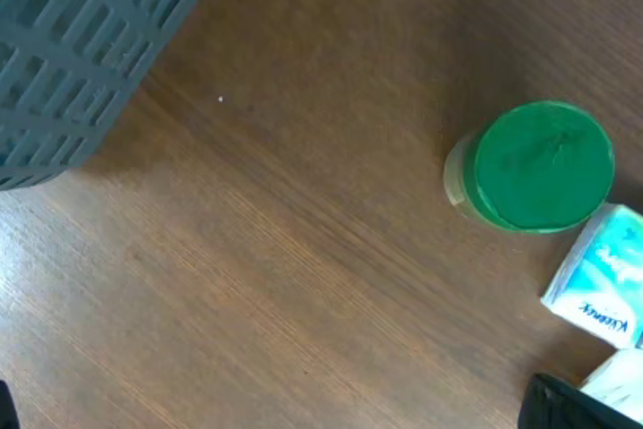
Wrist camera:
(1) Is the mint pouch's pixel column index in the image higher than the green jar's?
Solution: Yes
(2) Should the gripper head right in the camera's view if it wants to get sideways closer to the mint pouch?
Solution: Yes
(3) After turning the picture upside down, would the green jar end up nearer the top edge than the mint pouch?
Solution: No
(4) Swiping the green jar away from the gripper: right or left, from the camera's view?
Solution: Right
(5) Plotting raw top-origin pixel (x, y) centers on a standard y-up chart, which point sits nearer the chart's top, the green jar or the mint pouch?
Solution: The mint pouch
